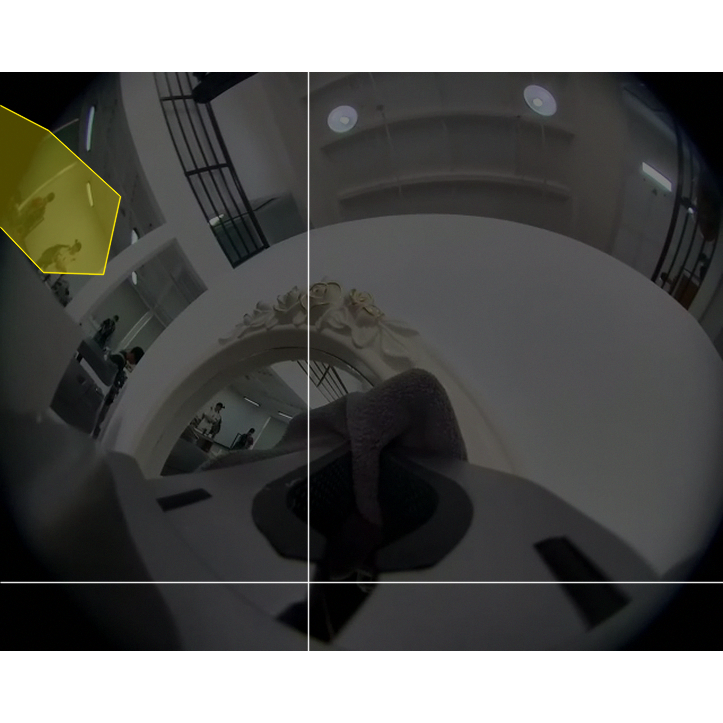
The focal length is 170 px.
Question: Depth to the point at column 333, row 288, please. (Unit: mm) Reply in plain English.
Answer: Approximately 192 mm.

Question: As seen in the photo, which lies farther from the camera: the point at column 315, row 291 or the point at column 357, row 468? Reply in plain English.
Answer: It's the point at column 315, row 291.

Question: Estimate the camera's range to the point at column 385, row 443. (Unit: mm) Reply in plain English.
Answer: It's 94 mm away.

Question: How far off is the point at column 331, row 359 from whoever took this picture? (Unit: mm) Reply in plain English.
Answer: Close to 197 mm.

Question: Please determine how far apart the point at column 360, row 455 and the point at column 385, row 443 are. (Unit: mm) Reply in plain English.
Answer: About 17 mm.

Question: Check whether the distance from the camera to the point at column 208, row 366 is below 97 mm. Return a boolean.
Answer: False

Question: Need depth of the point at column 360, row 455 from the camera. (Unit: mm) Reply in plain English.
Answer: 93 mm or so.

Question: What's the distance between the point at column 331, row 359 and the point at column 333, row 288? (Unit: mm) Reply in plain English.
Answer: Close to 84 mm.

